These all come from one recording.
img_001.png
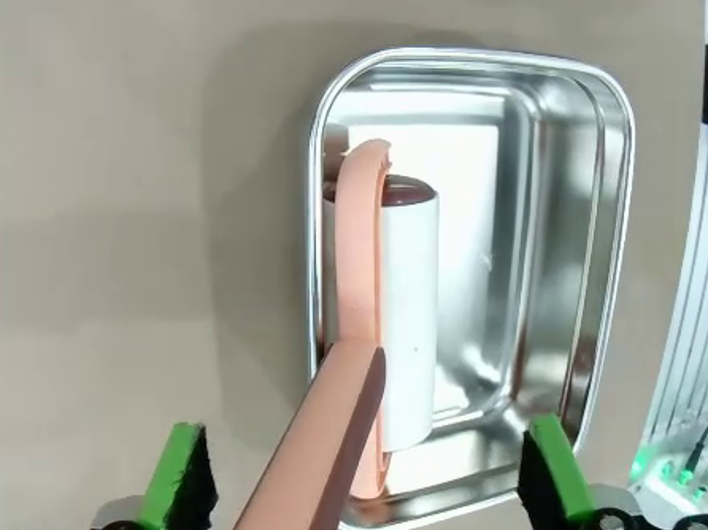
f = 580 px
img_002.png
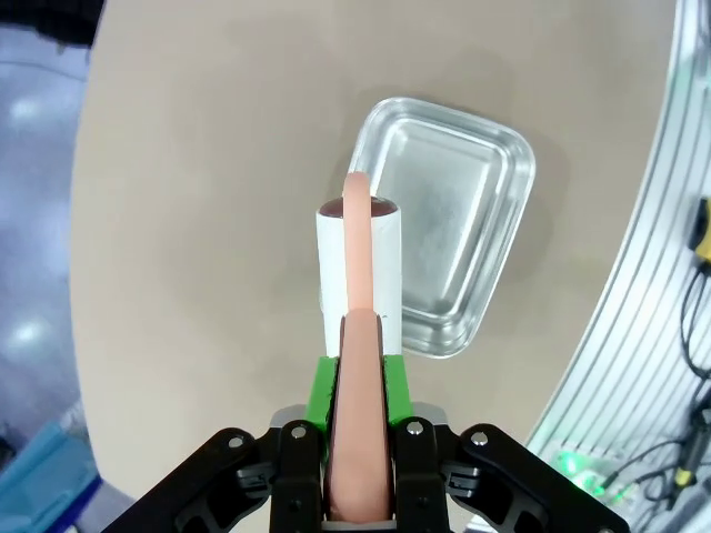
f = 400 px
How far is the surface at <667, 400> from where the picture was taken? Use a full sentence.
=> The distance between the lens and the surface at <667, 400> is 18.9 inches.
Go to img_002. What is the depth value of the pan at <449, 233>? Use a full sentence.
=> Along the camera's viewing axis, the pan at <449, 233> is 13.4 inches out.
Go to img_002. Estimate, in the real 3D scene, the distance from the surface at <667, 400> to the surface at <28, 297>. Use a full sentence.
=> Taking depth into account, the surface at <667, 400> and the surface at <28, 297> are 98.1 inches apart.
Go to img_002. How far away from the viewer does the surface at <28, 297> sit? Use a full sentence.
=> The distance between the lens and the surface at <28, 297> is 64.1 inches.
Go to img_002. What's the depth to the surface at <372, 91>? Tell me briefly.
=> The surface at <372, 91> sits 12.6 inches from the camera.
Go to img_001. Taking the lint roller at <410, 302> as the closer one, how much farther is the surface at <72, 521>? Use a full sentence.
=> Measured from the camera, the surface at <72, 521> sits behind the lint roller at <410, 302> by 1.5 inches.
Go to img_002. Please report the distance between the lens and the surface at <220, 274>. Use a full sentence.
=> The distance from the camera to the surface at <220, 274> is 15.6 inches.
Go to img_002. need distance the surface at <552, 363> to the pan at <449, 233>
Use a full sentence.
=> From the surface at <552, 363> to the pan at <449, 233> it is 6.5 inches.
